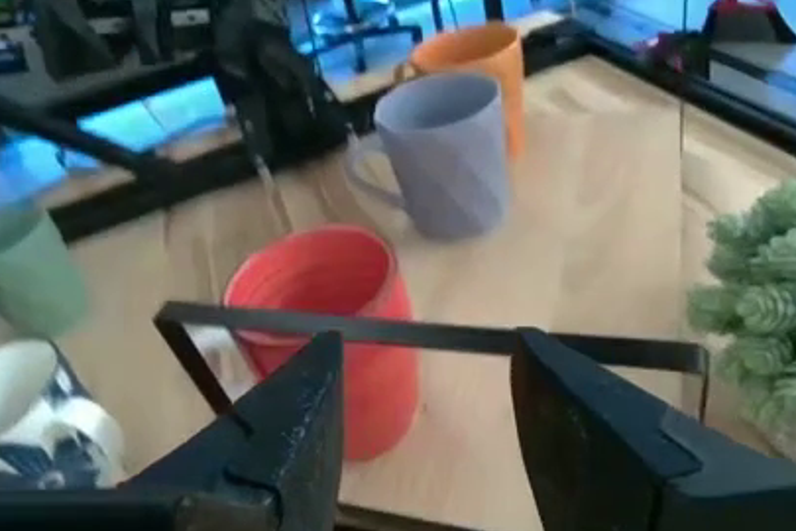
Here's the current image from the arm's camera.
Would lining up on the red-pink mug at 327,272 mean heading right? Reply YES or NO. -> NO
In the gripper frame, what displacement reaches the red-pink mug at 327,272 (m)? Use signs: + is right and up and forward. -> (-0.034, -0.073, 0.209)
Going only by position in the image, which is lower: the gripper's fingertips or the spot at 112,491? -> the spot at 112,491
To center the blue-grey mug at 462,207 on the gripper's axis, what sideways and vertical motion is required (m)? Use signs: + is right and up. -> (0.052, -0.076)
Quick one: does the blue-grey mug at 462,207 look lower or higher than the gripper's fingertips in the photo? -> higher
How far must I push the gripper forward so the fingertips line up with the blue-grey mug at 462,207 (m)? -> 0.331
